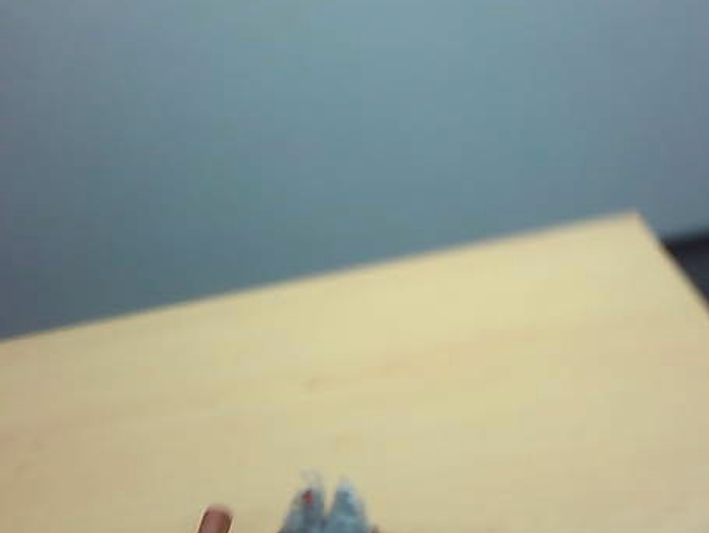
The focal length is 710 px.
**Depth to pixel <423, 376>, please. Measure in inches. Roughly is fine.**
The depth is 24 inches.

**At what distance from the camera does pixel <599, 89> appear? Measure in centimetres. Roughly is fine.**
I'd estimate 176 centimetres.

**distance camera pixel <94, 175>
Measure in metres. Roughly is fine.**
Roughly 1.86 metres.

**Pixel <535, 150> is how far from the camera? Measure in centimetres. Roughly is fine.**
Roughly 184 centimetres.

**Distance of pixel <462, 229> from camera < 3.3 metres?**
Yes.

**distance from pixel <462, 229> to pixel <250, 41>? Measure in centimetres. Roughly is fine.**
Estimated: 75 centimetres.

